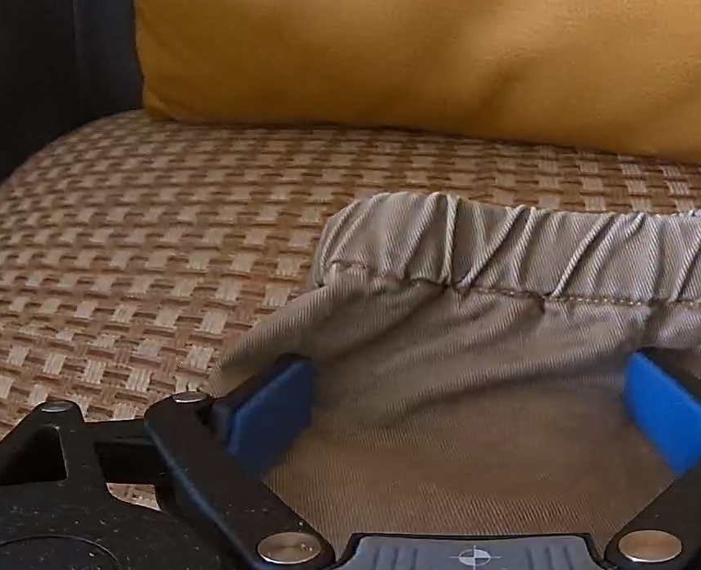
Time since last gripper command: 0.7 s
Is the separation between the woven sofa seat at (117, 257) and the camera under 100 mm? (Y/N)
N
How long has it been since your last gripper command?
0.7 s
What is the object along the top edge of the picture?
A mustard-yellow cushion
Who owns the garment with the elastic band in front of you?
Can't tell from the photo
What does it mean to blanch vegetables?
Boil briefly, then cool in ice water
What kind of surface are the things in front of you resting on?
A brown woven seat
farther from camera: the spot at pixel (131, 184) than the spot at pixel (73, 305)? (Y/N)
Y
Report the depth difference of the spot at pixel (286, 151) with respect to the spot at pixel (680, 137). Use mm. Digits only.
66
